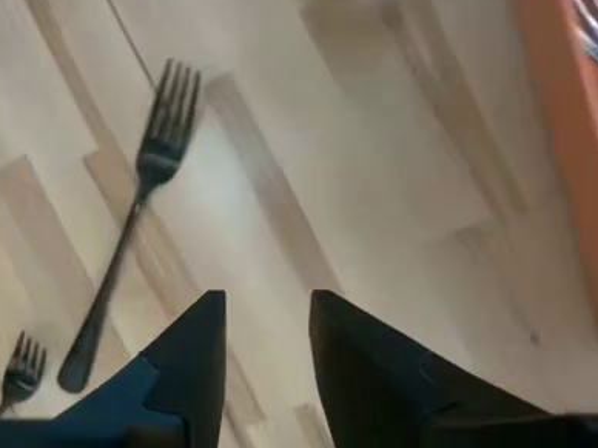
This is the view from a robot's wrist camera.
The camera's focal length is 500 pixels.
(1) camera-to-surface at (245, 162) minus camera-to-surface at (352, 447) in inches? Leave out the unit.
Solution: 7
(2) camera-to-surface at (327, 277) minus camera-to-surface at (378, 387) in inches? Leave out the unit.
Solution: 8
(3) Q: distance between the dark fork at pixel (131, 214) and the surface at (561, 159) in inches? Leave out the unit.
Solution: 9
